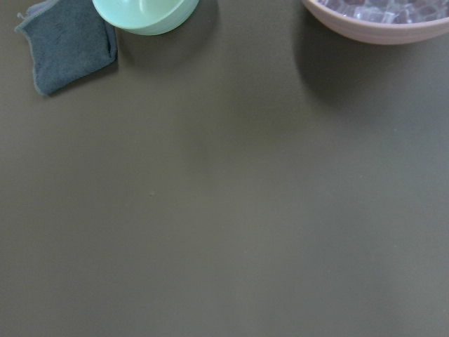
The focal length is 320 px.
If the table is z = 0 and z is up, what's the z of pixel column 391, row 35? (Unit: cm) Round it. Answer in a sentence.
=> It's 7 cm up.
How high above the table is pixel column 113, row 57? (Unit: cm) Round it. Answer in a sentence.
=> Its height is 0 cm.
